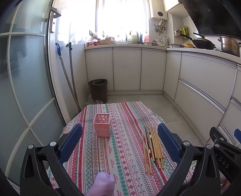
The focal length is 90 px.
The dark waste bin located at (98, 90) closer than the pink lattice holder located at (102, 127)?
No.
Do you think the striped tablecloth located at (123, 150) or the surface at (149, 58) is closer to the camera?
The striped tablecloth located at (123, 150).
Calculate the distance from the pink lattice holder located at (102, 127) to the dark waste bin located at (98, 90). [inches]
~30.4 in.
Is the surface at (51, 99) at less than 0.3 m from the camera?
No.
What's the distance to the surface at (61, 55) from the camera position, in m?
~0.552 m.
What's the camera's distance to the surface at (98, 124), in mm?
~395 mm.
